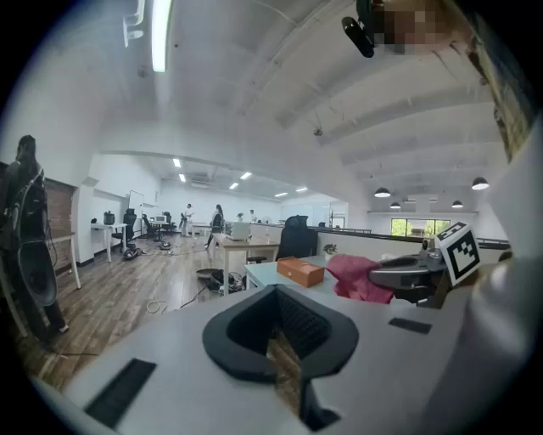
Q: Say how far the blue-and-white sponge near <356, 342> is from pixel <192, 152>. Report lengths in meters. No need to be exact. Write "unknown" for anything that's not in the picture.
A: unknown
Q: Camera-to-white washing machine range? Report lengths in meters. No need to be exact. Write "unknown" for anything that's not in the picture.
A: unknown
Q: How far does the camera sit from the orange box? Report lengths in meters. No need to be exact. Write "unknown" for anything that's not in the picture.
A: Approx. 0.6 m.
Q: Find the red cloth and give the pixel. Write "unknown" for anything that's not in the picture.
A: <362, 275>
